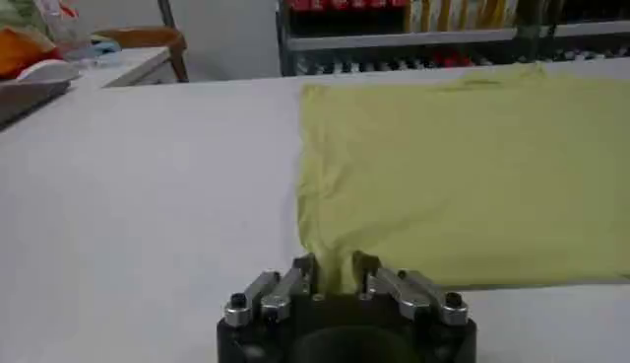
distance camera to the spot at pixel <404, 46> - 147.2cm
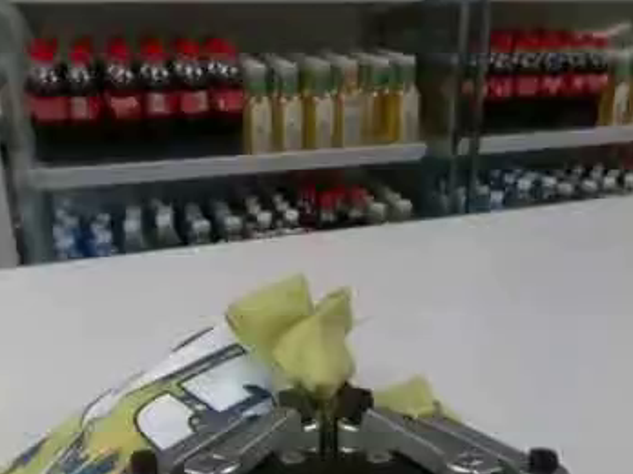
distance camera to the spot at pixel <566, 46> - 158.3cm
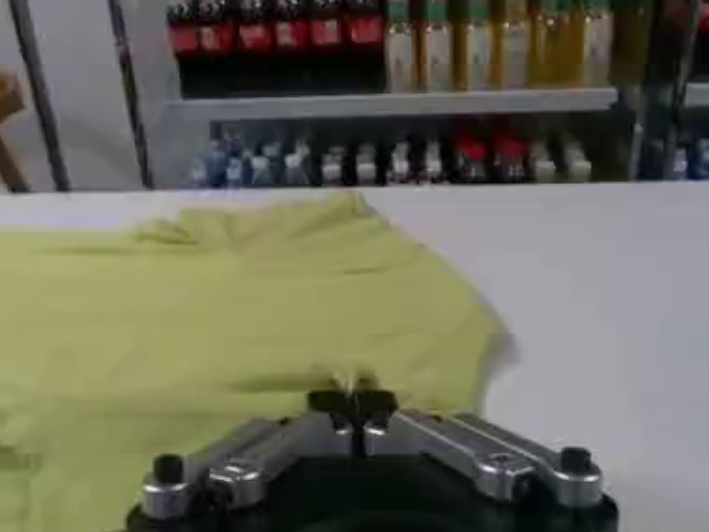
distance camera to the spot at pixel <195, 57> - 125.4cm
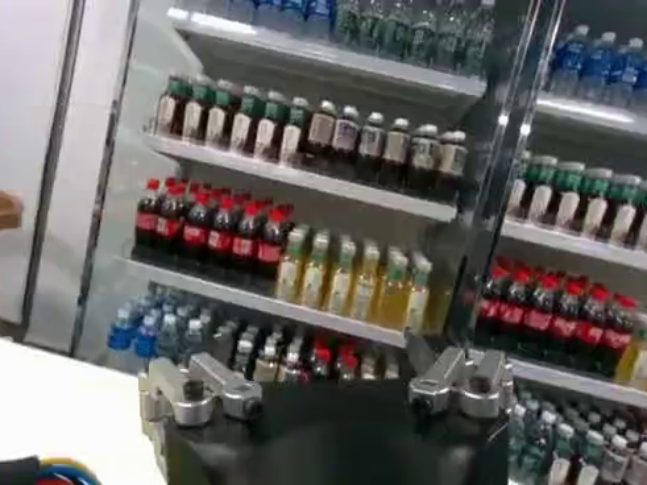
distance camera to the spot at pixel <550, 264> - 146.9cm
